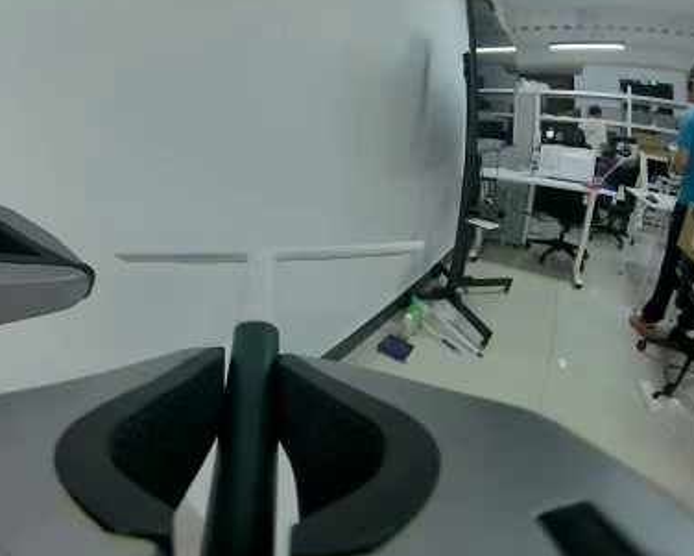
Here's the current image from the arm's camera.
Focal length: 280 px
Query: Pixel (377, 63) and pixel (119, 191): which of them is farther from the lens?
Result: pixel (377, 63)
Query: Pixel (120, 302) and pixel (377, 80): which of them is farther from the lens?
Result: pixel (377, 80)
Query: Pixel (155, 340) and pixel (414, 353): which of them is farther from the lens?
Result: pixel (414, 353)
